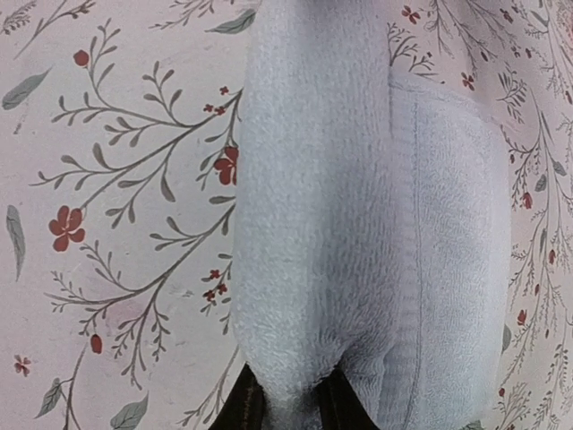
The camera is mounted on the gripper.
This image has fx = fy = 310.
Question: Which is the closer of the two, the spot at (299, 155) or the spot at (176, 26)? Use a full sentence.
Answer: In this photo, of the spot at (299, 155) and the spot at (176, 26), the one closer to the camera is the spot at (299, 155).

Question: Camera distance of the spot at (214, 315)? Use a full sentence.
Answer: The camera sees the spot at (214, 315) at a depth of 11.1 cm.

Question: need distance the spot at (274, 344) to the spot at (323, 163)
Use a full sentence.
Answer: The spot at (323, 163) lies at a distance from the spot at (274, 344) of about 4.9 cm.

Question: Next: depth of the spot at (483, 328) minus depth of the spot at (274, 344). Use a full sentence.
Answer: Seen from the camera, the spot at (483, 328) lies further off than the spot at (274, 344) by about 6.6 cm.

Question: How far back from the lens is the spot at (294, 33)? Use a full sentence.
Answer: In camera coordinates, the spot at (294, 33) has a depth of 8.5 cm.

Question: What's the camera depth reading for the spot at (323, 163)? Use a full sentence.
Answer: From the lens, the spot at (323, 163) is about 8.1 cm away.

